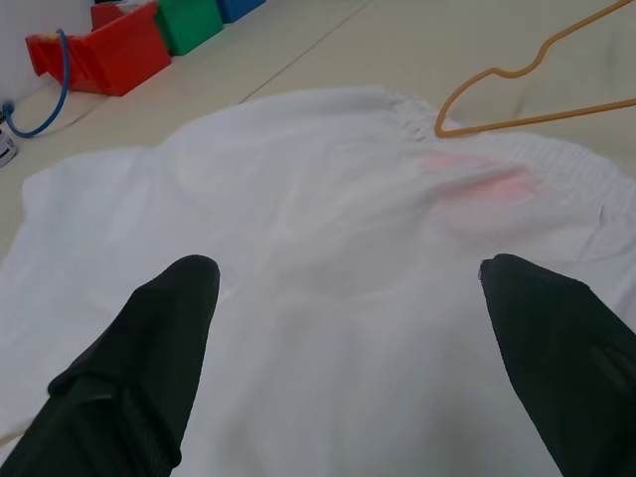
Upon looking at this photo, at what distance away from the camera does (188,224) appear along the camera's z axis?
257 millimetres

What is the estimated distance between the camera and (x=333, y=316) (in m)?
0.19

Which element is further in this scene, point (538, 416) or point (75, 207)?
point (75, 207)

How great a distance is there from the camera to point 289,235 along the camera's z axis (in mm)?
226

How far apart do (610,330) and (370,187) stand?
6.93 inches

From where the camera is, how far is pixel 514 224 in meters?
0.20

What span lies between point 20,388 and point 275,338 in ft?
0.41

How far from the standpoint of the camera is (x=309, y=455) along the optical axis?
151 millimetres

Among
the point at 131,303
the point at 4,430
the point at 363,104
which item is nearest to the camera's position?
the point at 131,303

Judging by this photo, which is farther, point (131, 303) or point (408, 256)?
point (408, 256)

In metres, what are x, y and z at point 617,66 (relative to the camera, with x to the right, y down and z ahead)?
(0.221, -0.129, 0.285)

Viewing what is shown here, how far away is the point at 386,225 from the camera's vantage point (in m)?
0.21

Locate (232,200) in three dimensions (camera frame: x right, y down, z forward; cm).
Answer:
(-5.7, -2.7, 25.9)

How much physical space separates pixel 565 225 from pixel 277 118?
0.20 m

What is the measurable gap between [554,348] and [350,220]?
0.508 ft

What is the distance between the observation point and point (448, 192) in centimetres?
21.6

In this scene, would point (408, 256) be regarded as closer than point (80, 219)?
Yes

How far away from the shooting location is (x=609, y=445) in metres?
0.06

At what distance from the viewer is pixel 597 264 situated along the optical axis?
0.17m

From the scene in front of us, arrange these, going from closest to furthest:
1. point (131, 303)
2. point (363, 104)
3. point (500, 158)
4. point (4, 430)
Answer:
point (131, 303)
point (4, 430)
point (500, 158)
point (363, 104)

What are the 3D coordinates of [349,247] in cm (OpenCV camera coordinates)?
(1.7, 0.4, 21.1)

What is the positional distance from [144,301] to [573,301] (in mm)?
79

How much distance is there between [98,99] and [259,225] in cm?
40.3
